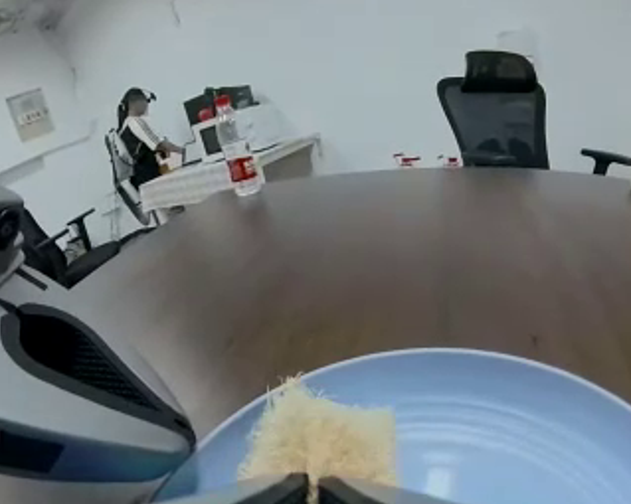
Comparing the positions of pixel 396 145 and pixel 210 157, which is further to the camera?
pixel 396 145

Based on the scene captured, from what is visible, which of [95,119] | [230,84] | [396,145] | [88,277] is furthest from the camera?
[95,119]

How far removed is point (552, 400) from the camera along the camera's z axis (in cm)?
11.9

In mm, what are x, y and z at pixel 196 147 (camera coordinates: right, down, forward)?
(-996, -929, 2517)

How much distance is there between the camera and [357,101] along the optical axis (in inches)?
102.05

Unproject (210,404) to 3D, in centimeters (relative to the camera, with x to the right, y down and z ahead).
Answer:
(-7.4, 10.4, 18.4)

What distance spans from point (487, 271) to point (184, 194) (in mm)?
2117

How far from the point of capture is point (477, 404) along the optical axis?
0.14 meters

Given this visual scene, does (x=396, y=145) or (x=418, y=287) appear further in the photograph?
(x=396, y=145)

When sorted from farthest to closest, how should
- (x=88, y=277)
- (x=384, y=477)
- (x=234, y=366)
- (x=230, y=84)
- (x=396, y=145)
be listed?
(x=230, y=84), (x=396, y=145), (x=88, y=277), (x=234, y=366), (x=384, y=477)

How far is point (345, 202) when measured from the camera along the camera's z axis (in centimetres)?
53.7

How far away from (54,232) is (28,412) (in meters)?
4.60

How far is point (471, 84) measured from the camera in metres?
1.30

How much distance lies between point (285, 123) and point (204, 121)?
102.9 cm

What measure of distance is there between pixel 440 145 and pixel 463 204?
2.34 metres

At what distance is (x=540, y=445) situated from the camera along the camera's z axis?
0.11 meters

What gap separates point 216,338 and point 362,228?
250mm

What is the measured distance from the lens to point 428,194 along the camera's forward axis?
0.51 meters

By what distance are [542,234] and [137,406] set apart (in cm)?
42.6

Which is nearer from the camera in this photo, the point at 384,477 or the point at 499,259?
the point at 384,477

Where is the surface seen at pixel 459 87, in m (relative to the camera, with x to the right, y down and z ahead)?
(0.654, -0.780, 1.306)

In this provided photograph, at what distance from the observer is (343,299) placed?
0.895 feet

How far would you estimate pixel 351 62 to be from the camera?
8.174 feet
